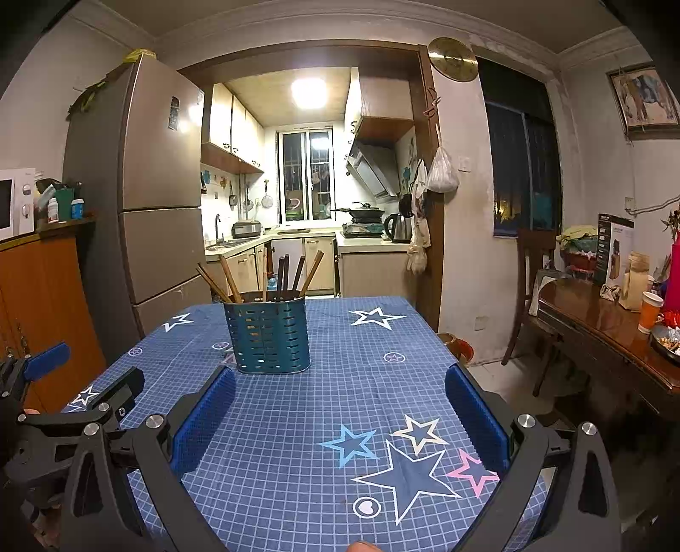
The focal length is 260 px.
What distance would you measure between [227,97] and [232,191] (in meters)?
1.397

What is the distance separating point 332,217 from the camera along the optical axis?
360.3 centimetres

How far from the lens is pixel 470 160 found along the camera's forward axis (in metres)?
1.260

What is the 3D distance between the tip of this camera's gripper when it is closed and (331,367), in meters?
0.365

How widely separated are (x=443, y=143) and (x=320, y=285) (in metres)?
2.315

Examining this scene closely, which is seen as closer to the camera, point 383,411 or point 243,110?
point 383,411

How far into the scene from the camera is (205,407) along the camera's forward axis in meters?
0.087

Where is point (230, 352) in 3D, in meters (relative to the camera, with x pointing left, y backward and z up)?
(0.241, -0.536, -0.140)

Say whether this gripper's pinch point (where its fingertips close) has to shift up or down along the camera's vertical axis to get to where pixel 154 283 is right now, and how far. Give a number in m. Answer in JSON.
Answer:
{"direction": "up", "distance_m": 0.061}

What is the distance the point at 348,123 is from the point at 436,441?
3.029 m

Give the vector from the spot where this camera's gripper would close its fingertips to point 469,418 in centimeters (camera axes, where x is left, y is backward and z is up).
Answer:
(-5.0, 4.5, -1.4)

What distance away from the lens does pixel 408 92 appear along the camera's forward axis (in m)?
1.381

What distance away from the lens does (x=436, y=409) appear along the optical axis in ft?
1.118

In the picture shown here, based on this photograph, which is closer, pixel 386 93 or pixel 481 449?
pixel 481 449

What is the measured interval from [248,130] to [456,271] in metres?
2.598

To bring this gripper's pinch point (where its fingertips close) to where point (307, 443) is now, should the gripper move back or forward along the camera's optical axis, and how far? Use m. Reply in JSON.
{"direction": "forward", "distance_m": 0.166}

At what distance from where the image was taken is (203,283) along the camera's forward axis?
1255mm

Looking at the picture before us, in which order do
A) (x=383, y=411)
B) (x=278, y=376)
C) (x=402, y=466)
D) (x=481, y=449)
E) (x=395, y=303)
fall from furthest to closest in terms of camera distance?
(x=395, y=303) > (x=278, y=376) > (x=383, y=411) > (x=402, y=466) > (x=481, y=449)

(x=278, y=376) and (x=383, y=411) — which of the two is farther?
(x=278, y=376)

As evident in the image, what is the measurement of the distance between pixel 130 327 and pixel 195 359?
23.11 inches

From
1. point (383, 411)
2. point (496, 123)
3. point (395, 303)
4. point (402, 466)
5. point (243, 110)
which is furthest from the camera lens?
point (243, 110)

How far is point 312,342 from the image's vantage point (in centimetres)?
58.0

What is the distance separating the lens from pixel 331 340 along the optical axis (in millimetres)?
586

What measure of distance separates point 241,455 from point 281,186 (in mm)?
3645

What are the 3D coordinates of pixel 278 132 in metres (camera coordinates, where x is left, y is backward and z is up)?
(0.852, -3.153, 2.220)

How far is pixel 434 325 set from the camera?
1562 mm

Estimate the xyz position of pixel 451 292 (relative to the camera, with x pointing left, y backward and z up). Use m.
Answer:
(-0.674, -1.467, -0.019)
